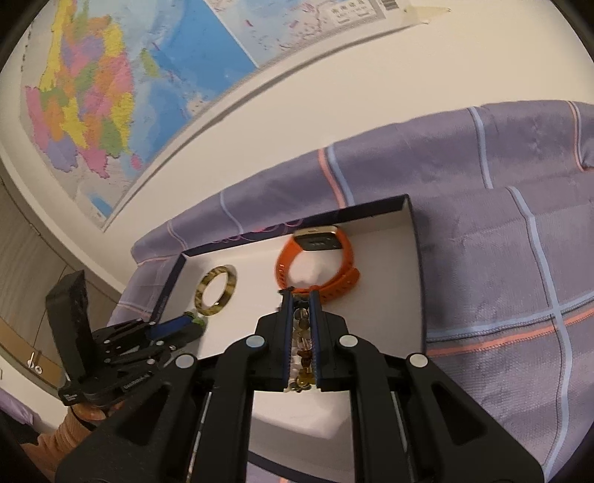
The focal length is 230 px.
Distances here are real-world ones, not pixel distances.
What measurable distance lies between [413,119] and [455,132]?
45 millimetres

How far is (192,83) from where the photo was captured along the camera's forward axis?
0.196 metres

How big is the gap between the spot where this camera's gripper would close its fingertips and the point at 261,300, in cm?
8.3

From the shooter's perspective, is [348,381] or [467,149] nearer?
[348,381]

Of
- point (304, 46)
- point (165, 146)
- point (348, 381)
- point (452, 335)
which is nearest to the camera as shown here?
point (348, 381)

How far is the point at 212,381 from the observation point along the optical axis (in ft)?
0.209

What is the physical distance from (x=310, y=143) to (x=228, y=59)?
135mm

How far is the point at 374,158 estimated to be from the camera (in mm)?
210

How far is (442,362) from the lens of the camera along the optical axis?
97 mm

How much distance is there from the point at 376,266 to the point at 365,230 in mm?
33

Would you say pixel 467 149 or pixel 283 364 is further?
pixel 467 149

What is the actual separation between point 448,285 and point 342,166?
157 millimetres

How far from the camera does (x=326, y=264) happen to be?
18.7cm

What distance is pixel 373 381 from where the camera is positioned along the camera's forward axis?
0.057 meters

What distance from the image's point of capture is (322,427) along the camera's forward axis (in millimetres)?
106

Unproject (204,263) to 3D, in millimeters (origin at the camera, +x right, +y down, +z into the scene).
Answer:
(-129, 32, 289)

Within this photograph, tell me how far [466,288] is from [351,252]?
0.294ft

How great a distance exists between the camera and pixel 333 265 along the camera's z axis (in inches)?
7.17

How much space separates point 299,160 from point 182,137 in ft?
0.558

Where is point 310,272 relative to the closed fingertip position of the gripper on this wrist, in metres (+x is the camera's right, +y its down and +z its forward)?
(0.008, -0.008, 0.062)

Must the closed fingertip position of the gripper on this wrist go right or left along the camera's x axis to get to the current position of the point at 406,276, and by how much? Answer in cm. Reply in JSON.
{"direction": "right", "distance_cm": 7.3}

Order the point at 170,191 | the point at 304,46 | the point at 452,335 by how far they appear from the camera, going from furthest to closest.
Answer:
the point at 170,191 → the point at 304,46 → the point at 452,335

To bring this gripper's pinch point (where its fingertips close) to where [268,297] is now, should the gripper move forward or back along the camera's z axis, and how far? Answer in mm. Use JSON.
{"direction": "forward", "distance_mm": 70}

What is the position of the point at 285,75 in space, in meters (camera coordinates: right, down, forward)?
(-0.014, -0.164, 0.184)

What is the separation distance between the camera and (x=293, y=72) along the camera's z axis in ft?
0.593

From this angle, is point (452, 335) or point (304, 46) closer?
point (452, 335)

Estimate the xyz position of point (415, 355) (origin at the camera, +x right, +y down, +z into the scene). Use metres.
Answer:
(0.042, 0.041, 0.066)
